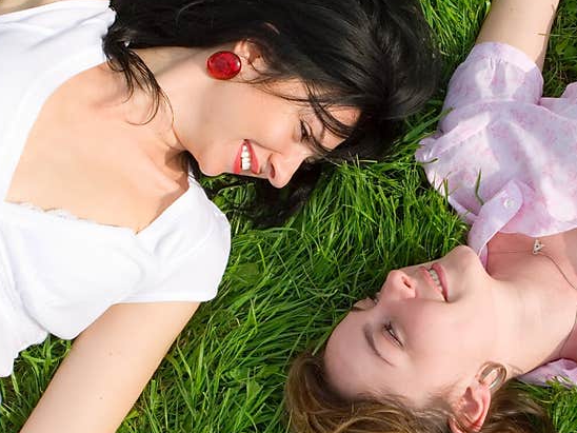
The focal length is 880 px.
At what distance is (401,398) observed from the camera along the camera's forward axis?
8.56 feet

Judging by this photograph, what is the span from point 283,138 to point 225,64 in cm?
27

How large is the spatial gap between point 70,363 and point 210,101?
96 cm

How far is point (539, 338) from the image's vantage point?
2.72 metres

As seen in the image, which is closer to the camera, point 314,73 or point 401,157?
point 314,73

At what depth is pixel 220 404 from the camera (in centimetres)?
303

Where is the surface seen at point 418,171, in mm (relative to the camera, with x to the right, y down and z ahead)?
(459, -160, 3093)

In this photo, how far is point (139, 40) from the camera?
2754 millimetres

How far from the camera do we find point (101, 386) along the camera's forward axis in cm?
276

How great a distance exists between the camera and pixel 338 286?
3096mm

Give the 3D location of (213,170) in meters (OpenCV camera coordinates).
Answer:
(-0.22, -0.14, 2.66)

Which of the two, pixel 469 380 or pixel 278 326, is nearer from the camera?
pixel 469 380

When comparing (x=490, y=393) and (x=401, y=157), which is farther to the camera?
(x=401, y=157)

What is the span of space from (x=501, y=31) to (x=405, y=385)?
128 cm

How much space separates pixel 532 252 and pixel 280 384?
38.1 inches

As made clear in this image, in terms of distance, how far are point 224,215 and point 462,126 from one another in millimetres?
869

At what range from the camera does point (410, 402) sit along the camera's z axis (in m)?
2.62

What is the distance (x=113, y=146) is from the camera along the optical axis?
2.68 m

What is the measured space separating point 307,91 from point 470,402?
3.46 feet

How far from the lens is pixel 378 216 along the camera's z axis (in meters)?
3.10

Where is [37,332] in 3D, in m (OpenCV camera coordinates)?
(-0.79, 0.37, 2.83)
